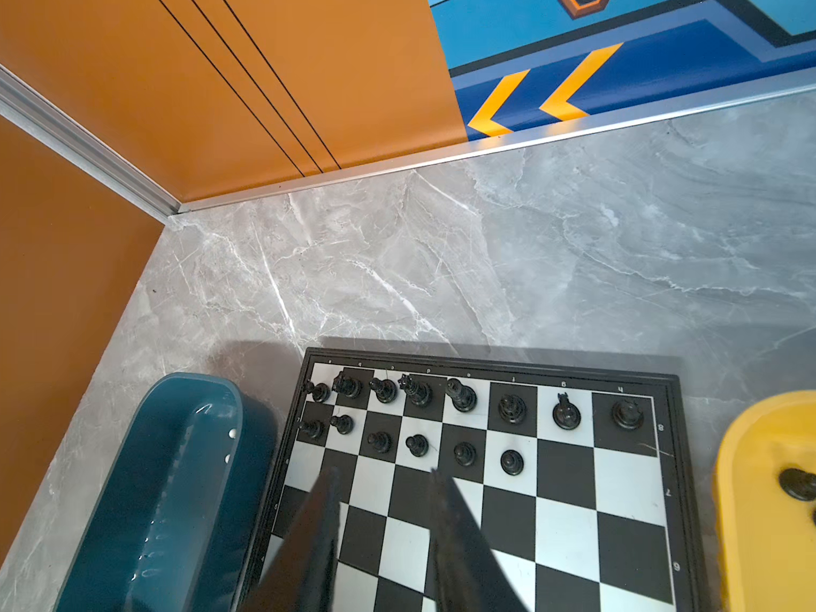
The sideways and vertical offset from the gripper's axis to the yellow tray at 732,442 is 18 cm right and 6 cm down.
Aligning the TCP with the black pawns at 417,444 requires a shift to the right.
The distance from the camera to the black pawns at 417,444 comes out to 28 cm.
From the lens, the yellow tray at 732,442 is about 18 cm away.
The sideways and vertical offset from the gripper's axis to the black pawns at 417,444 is 3 cm right and 14 cm down.
